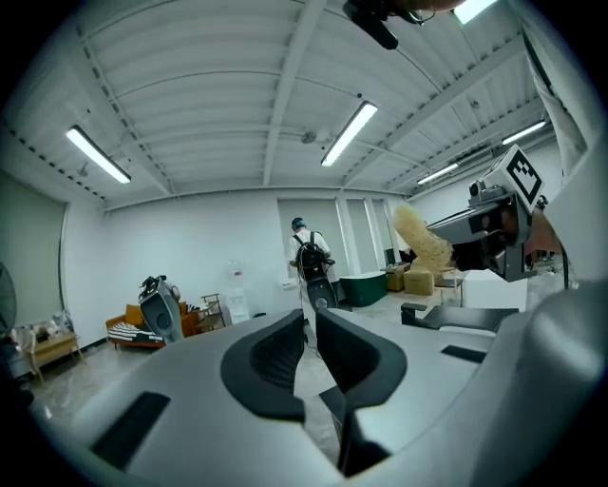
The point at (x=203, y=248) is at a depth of 218.5cm.
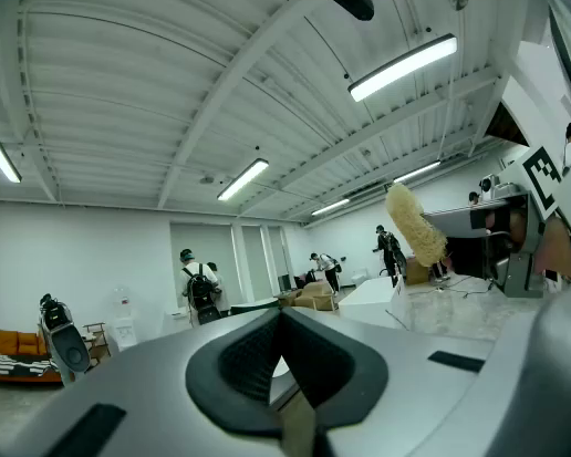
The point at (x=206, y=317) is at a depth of 179.7cm.
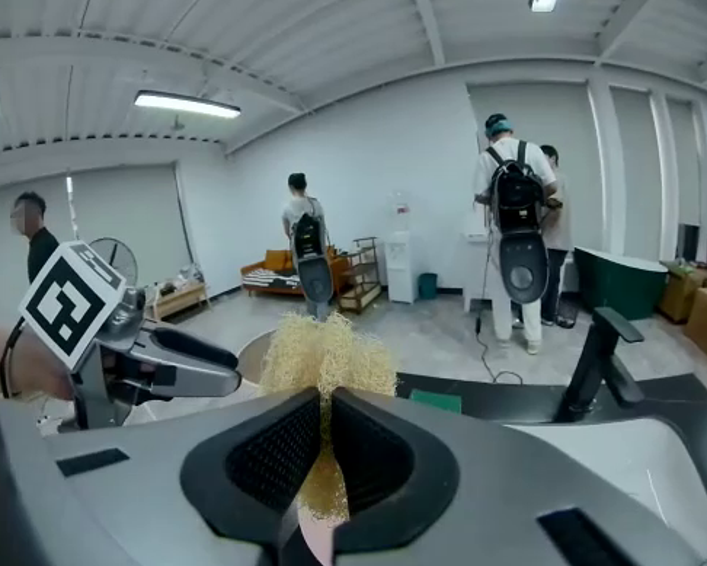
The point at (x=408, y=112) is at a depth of 212.3cm.
